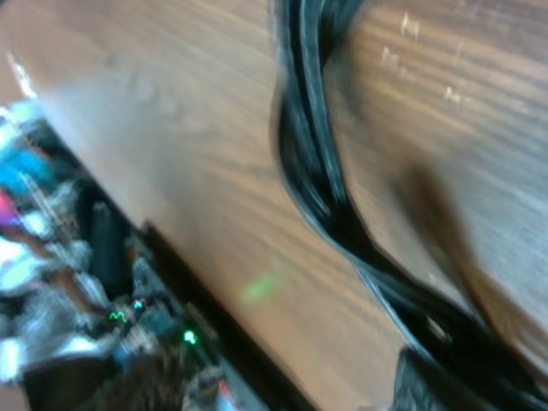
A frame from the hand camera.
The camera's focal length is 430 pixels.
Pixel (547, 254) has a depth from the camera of 103 mm.
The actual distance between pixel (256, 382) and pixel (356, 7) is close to 288 mm.
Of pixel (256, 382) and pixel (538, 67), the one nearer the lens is pixel (538, 67).
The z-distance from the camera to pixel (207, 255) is 345 mm.
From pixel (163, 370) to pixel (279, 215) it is 137 mm.
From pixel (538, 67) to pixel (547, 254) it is 46 mm.
